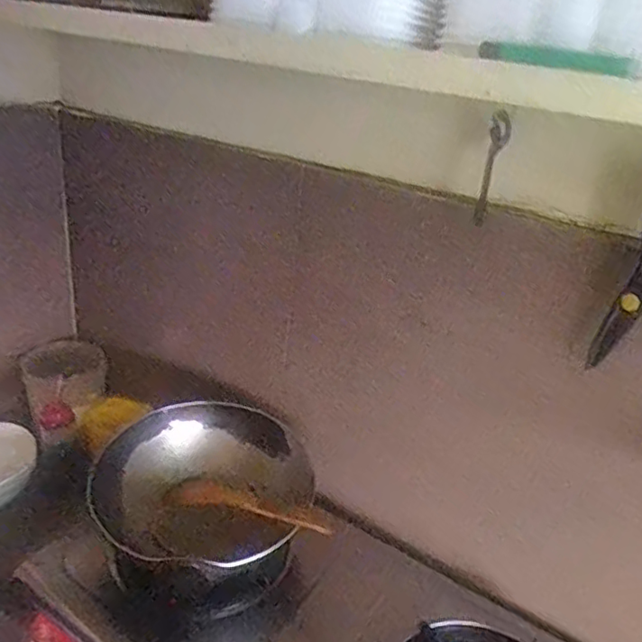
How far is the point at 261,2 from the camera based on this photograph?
0.402 m

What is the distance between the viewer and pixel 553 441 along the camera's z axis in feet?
2.537

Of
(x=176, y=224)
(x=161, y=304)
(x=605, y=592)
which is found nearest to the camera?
(x=605, y=592)

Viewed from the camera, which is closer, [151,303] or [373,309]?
[373,309]

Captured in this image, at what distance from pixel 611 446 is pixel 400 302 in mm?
319

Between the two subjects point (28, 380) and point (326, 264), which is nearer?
point (326, 264)

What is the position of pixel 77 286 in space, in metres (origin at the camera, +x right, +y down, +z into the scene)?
(-0.422, -0.060, 0.997)

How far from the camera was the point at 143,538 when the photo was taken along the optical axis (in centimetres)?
72.4

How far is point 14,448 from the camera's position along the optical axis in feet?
3.400

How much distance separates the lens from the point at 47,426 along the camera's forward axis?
0.996 metres

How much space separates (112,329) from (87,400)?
5.54 inches

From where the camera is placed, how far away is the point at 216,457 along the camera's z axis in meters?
0.866

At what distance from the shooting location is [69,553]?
0.751 metres

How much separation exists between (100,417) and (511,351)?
73.8cm

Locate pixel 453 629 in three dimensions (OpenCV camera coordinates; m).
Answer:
(0.157, 0.367, 0.685)

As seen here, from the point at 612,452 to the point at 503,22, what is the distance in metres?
0.562

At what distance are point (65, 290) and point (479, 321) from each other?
0.684 metres

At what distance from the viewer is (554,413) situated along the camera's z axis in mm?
764

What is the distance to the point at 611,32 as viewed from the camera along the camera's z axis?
31.3 centimetres

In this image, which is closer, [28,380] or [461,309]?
[461,309]

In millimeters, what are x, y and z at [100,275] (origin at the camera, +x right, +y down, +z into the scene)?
(-381, -79, 997)

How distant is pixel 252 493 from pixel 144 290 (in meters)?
0.425

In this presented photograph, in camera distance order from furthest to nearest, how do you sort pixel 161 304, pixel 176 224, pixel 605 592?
pixel 161 304, pixel 176 224, pixel 605 592
